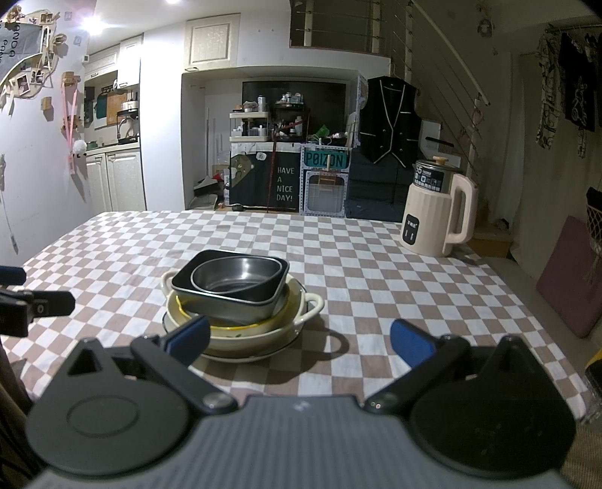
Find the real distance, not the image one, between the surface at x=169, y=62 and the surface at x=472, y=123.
8.6 feet
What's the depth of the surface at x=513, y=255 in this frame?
7.7 feet
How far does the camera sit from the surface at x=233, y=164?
7.3 feet
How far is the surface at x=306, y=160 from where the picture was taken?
7.0 feet
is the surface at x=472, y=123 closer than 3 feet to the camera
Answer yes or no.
no
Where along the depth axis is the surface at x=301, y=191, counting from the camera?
7.3 feet
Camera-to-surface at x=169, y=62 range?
5.6 feet
